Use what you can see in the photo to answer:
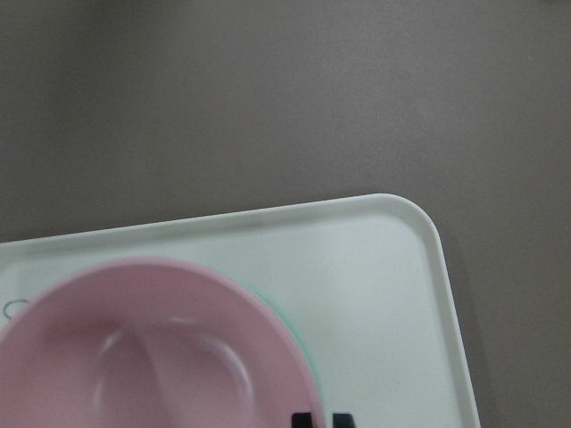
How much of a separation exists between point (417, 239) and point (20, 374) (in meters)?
0.22

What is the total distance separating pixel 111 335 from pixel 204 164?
12.4cm

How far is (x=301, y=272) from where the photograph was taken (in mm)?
260

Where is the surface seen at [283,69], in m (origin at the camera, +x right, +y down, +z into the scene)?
(-0.002, -0.104, 0.299)

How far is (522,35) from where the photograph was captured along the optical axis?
0.30m

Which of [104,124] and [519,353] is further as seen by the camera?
[104,124]

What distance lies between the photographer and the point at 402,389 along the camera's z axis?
0.24 m

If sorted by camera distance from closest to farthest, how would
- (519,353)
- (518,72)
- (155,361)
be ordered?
(155,361) < (519,353) < (518,72)

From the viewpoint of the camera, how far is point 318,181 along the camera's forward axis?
276 millimetres

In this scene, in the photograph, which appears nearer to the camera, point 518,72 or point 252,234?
point 252,234

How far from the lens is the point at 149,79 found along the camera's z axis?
0.989ft

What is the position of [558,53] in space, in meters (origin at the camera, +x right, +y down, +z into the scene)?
(0.194, -0.113, 0.292)

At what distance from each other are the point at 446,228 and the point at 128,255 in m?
0.21

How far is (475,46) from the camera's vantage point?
0.971 ft

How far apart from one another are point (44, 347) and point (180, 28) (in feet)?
0.77

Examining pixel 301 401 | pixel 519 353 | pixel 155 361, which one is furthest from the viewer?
pixel 519 353

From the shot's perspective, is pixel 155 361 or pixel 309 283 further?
pixel 309 283

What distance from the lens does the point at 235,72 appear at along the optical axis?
300mm

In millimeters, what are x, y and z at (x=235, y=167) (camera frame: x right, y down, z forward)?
(-35, -31, 282)

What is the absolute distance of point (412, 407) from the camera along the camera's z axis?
0.782 feet

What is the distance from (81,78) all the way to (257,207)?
16.5 centimetres

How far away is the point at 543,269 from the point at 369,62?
0.18 m

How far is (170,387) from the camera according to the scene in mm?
219
